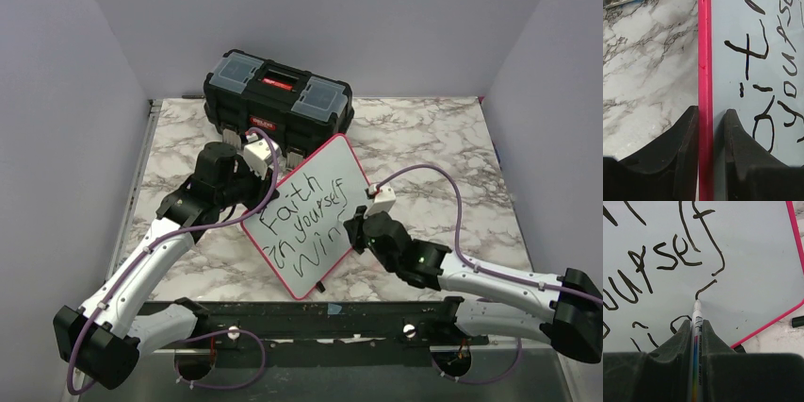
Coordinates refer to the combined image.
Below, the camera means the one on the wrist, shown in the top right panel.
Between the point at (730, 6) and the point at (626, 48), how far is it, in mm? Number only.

243

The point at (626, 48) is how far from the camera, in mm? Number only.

370

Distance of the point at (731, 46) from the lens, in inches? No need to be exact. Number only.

6

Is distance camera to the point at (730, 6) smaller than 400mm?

Yep.

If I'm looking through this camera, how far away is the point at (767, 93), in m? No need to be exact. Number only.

0.19

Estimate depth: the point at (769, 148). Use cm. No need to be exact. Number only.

19

